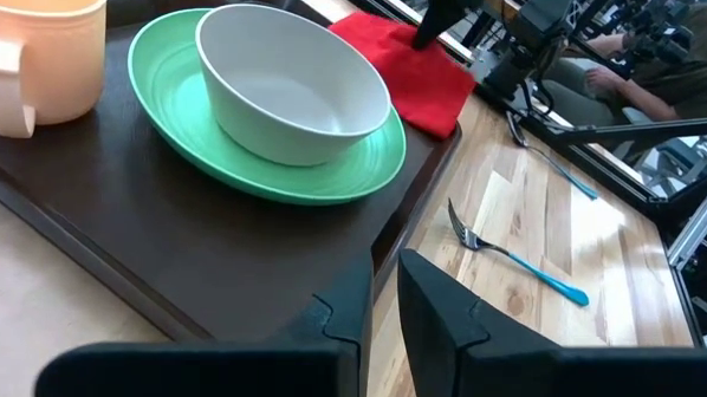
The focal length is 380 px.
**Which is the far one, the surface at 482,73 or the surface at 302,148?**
The surface at 482,73 is the more distant one.

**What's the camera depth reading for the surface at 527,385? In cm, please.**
I'd estimate 4.2 centimeters.

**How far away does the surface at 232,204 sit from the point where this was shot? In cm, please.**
The depth is 29.0 centimeters.

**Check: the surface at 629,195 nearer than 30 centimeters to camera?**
Nope.

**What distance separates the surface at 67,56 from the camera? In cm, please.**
That's 23.2 centimeters.

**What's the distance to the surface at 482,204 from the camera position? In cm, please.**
It's roughly 45.3 centimeters from the lens.

